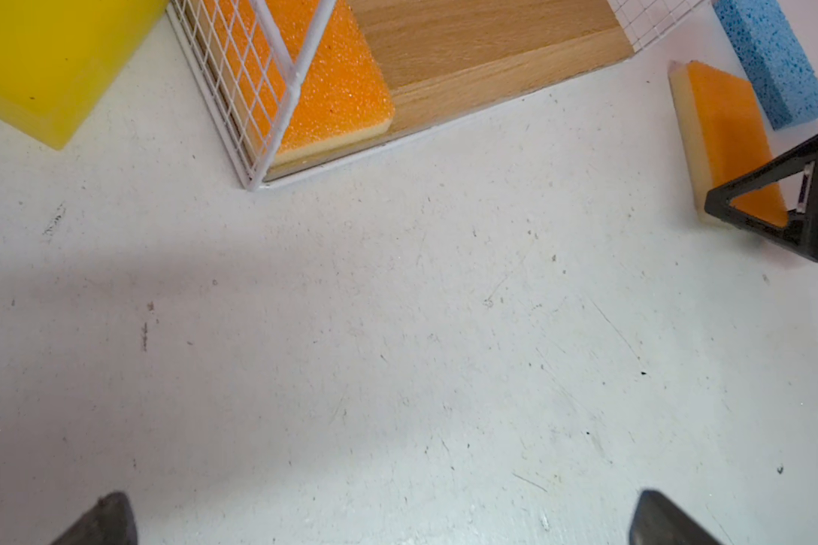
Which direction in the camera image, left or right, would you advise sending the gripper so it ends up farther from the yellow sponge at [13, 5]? Right.
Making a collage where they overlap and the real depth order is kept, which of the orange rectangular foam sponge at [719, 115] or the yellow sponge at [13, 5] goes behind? The orange rectangular foam sponge.
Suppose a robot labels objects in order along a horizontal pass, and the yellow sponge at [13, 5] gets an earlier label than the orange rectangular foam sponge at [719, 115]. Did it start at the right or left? Left.
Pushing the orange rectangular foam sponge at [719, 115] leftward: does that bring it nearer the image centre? Yes.
